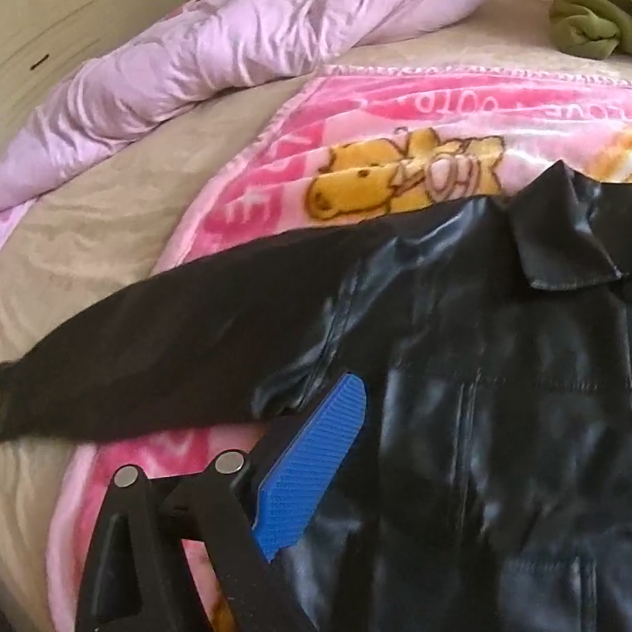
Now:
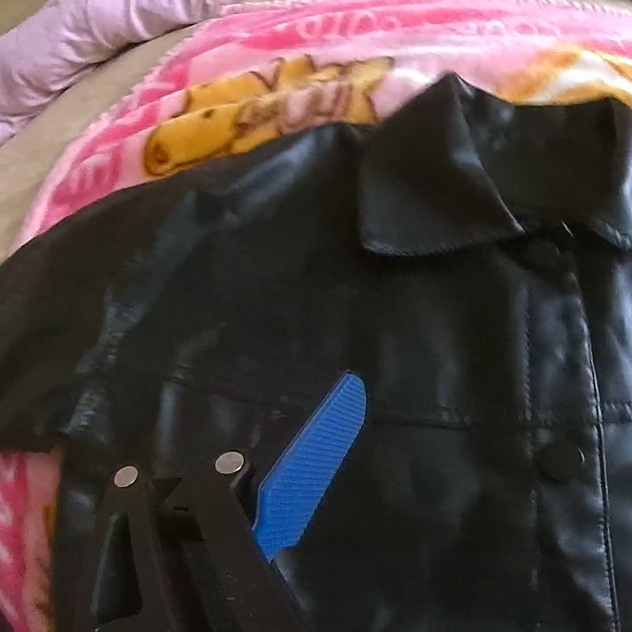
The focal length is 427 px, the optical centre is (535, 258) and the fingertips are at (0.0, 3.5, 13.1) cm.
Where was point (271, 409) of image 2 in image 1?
[469, 385]
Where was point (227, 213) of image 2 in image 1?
[420, 256]
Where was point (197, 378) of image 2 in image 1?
[414, 364]
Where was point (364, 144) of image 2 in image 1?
[509, 214]
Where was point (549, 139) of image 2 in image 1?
[630, 211]
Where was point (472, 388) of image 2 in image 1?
[597, 368]
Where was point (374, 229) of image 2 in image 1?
[532, 273]
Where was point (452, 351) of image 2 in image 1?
[583, 346]
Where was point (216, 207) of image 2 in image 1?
[412, 252]
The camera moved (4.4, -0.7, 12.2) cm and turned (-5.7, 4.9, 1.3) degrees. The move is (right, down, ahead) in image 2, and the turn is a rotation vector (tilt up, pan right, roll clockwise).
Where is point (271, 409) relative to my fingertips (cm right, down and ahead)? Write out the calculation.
Same point in image 1: (469, 385)
Lens distortion: too large to triangulate
Depth by eye ~ 13.9 cm
Right of the camera ~ -10.5 cm
Down from the camera ~ 6.1 cm
Offset = (right, down, depth) - fingertips = (-10.5, 6.1, 13.9) - (0.0, 3.5, 13.1) = (-10.5, 2.6, 0.8) cm
If I closed now, would that point be between the fingertips? no
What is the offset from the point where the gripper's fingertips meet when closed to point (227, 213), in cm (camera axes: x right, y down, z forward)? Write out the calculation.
Same point in image 1: (420, 256)
Lens distortion: too large to triangulate
Depth by eye ~ 17.4 cm
Right of the camera ~ -15.6 cm
Down from the camera ~ -2.2 cm
Offset = (right, down, depth) - fingertips = (-15.6, -2.2, 17.4) - (0.0, 3.5, 13.1) = (-15.6, -5.7, 4.3) cm
If I closed now, would that point be between the fingertips? no
